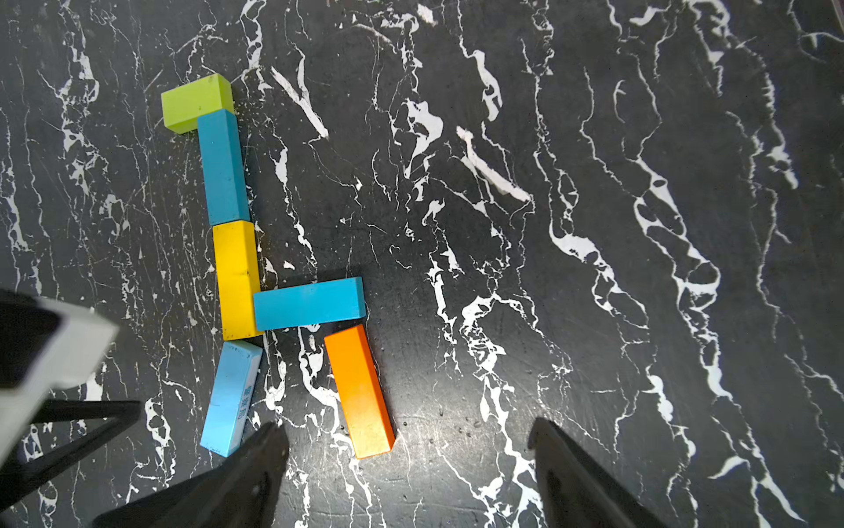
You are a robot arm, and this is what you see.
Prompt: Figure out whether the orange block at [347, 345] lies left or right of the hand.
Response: left

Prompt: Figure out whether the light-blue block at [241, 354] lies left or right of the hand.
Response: left

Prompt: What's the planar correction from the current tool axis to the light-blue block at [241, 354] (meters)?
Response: left 0.140 m / down 0.080 m

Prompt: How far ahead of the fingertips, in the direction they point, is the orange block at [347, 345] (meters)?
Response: 0.114 m

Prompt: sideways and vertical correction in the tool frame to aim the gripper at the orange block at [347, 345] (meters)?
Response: left 0.049 m / down 0.062 m

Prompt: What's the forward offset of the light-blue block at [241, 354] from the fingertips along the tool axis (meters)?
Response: 0.124 m

